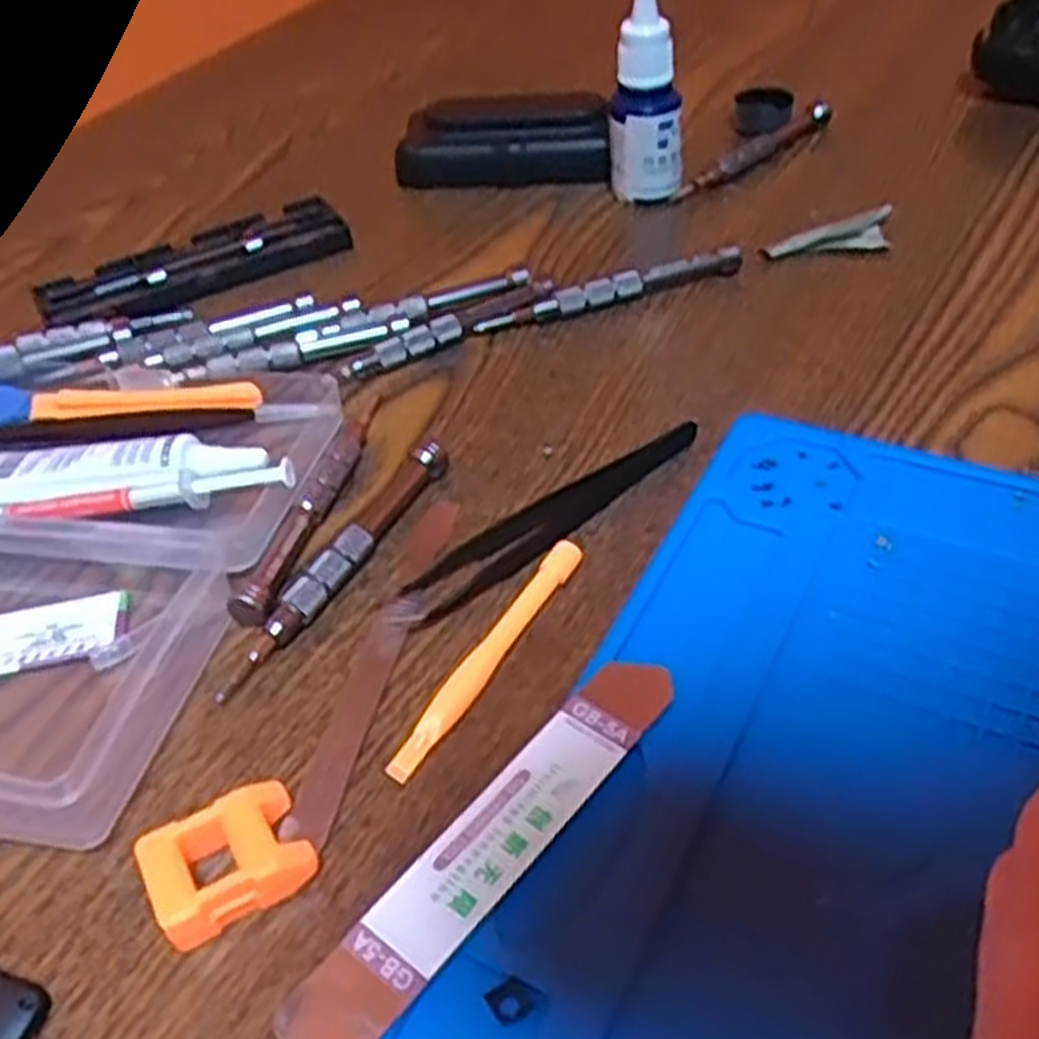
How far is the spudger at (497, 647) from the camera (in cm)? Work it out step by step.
Edge pixels: (577, 545), (390, 778)
True span across the view ≈ 7.8 cm
Span in the image = sqrt((577 - 390)^2 + (778 - 545)^2) = 299 px
Focal length ≈ 1060 px
Distance = focal length * true span / span in the image = 1060 * 7.8 / 299 = 27.7 cm
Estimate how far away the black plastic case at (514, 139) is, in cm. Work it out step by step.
Edge pixels: (396, 146), (608, 136)
True span across the view ≈ 9.5 cm
Span in the image = sqrt((608 - 396)^2 + (146 - 136)^2) = 212 px
Distance = focal length * true span / span in the image = 1060 * 9.5 / 212 = 47.5 cm
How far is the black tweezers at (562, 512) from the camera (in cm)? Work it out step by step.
Edge pixels: (390, 619), (696, 428)
True span across the view ≈ 10.7 cm
Span in the image = sqrt((696 - 390)^2 + (619 - 428)^2) = 361 px
Distance = focal length * true span / span in the image = 1060 * 10.7 / 361 = 31.4 cm
